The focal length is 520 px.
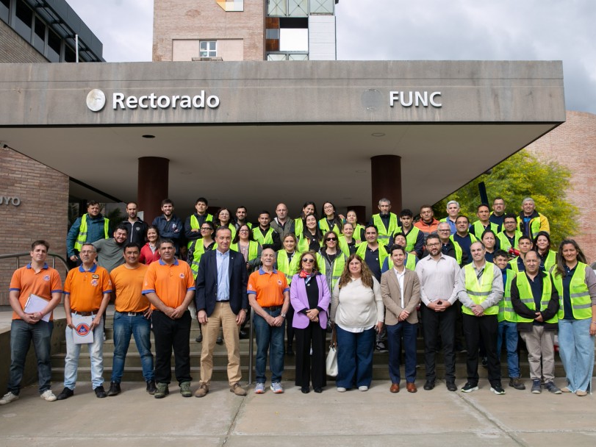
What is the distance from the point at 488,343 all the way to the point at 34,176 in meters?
12.0

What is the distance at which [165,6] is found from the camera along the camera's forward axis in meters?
38.1

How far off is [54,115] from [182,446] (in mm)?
6573

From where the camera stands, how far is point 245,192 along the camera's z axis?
16563mm

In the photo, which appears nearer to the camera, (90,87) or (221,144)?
(90,87)

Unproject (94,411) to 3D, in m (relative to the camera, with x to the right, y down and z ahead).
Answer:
(-2.26, 2.09, 5.76)

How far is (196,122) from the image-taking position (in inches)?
356

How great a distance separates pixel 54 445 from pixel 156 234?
12.0ft

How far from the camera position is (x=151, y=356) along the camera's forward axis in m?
6.50

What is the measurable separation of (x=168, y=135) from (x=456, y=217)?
5.45 metres

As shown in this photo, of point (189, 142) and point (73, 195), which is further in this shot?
point (73, 195)

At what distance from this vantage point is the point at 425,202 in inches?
789

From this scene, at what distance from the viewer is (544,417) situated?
544 cm

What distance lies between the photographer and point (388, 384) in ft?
22.8

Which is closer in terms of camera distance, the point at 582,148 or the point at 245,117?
the point at 245,117

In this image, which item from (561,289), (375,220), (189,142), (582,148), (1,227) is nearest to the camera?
(561,289)

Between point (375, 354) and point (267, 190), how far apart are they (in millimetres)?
9405

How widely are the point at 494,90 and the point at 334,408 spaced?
20.3ft

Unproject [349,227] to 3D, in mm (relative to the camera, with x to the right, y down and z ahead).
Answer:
(753, 59, 7669)

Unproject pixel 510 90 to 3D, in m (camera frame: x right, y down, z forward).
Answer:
(3.67, -2.30, 9.09)

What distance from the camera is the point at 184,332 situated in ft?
21.0

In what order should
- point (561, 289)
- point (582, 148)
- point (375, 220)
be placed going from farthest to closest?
point (582, 148) > point (375, 220) > point (561, 289)

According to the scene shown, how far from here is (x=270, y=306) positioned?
21.4 feet
